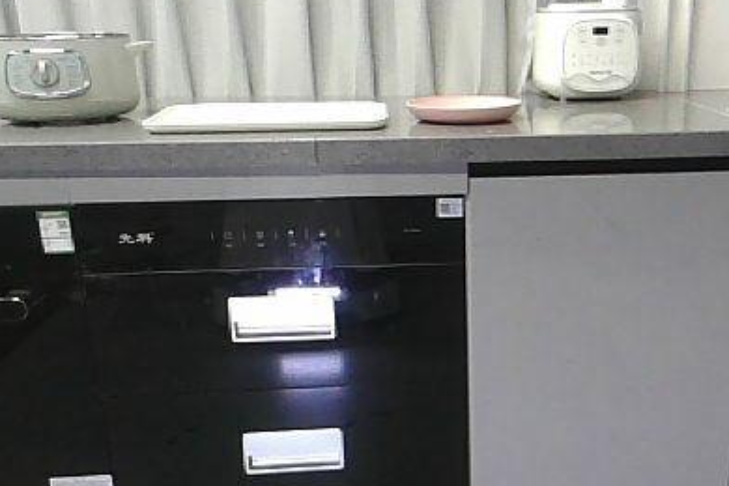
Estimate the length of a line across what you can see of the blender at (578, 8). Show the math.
Physical span ≈ 18.3 cm
Edges: (539, 8), (636, 8)
Span in the image = 636 − 539 = 97 px
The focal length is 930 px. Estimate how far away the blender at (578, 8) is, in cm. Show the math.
Depth = focal length × physical span ÷ span in the image = 930 × 18.3 ÷ 97 = 175.5 cm
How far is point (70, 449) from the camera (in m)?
1.513
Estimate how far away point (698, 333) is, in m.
1.529
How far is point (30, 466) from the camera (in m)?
1.515
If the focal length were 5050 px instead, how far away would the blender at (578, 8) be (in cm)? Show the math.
Depth = focal length × physical span ÷ span in the image = 5050 × 18.3 ÷ 97 = 952.7 cm
